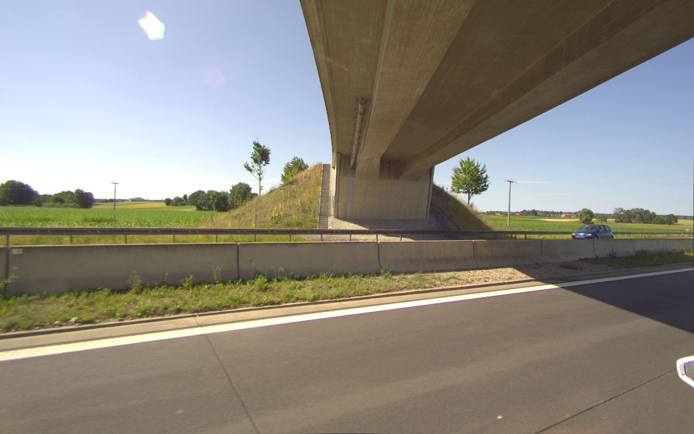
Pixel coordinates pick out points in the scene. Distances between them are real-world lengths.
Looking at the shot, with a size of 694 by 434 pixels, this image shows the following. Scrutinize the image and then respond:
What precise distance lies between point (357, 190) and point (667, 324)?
27.0m

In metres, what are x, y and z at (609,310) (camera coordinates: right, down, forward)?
(4.56, 1.53, 6.24)

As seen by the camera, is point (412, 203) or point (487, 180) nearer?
point (412, 203)

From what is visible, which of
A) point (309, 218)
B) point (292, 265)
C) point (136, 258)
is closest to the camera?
point (136, 258)

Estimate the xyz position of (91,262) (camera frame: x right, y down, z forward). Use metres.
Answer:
(-4.38, 0.70, 6.04)

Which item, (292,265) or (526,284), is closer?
(292,265)

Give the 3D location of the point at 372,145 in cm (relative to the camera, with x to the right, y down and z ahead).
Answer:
(138, -438, 2178)

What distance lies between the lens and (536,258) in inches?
483

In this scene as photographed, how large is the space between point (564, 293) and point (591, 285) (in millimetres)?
1723

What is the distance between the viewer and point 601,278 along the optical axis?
973 centimetres

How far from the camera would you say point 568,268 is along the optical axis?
37.9ft

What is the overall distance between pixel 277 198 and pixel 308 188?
10.1ft

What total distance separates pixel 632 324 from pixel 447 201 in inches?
1381

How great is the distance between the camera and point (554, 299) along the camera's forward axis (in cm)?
696

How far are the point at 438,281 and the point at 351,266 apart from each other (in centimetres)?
212

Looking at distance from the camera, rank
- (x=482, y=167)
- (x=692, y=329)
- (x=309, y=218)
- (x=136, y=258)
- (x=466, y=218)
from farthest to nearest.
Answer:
(x=482, y=167)
(x=466, y=218)
(x=309, y=218)
(x=136, y=258)
(x=692, y=329)

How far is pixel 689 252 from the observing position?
17635mm

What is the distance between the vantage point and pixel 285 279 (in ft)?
23.6

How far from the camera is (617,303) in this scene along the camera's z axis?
22.2 feet

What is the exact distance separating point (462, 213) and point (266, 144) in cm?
2223

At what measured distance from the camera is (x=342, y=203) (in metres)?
31.5

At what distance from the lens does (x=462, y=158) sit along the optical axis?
142 feet

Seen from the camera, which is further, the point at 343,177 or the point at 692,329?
the point at 343,177
